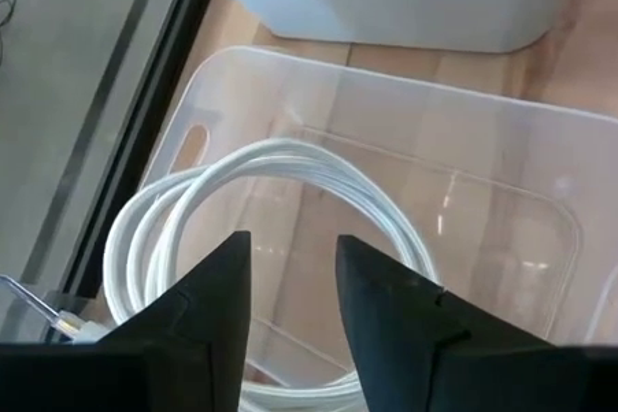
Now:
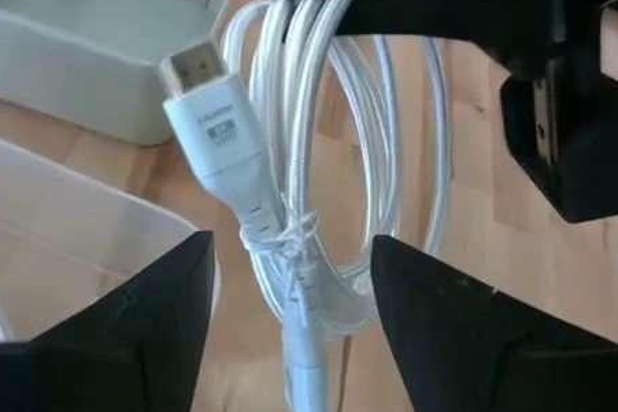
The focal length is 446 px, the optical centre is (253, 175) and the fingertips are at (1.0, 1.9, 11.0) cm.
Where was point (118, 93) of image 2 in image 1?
[483, 2]
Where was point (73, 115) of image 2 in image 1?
[429, 41]
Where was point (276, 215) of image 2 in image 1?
out of view
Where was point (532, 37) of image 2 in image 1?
out of view
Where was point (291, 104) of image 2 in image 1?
out of view
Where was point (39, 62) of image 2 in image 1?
out of view
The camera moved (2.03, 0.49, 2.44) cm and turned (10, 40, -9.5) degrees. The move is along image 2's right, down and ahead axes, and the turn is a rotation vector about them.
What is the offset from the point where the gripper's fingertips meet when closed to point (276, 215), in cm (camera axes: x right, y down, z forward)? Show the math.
In image 1: out of view, so can't triangulate
Depth by eye ≈ 12.0 cm
Right of the camera = (x − centre x) × depth / focal length = (276 − 253) × 12.0 / 446 = 0.6 cm
Down from the camera = (y − centre y) × depth / focal length = (215 − 175) × 12.0 / 446 = 1.1 cm
Offset = (right, down, depth) − fingertips = (0.6, 1.1, 12.0) − (1.0, 1.9, 11.0) = (-0.4, -0.8, 1.0) cm
Between the fingers? maybe
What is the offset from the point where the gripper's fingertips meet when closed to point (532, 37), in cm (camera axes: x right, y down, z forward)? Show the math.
In image 1: out of view, so can't triangulate
Depth by eye ≈ 12.7 cm
Right of the camera ≈ 8.1 cm
Down from the camera ≈ -4.0 cm
Offset = (right, down, depth) − fingertips = (8.1, -4.0, 12.7) − (1.0, 1.9, 11.0) = (7.1, -5.9, 1.7) cm
Between the fingers? no
